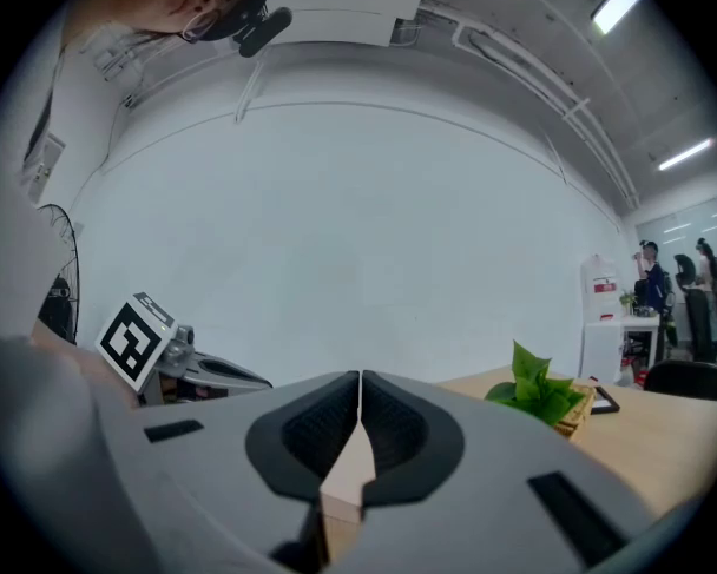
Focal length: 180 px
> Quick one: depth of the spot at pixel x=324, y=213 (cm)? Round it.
65 cm
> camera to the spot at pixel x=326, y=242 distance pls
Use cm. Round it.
64 cm
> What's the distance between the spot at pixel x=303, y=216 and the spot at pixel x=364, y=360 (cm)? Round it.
58 cm
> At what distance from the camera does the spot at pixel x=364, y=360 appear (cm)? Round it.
61 cm
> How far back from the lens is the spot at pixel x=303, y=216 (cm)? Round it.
64 cm
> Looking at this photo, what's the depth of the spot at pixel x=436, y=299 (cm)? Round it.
66 cm
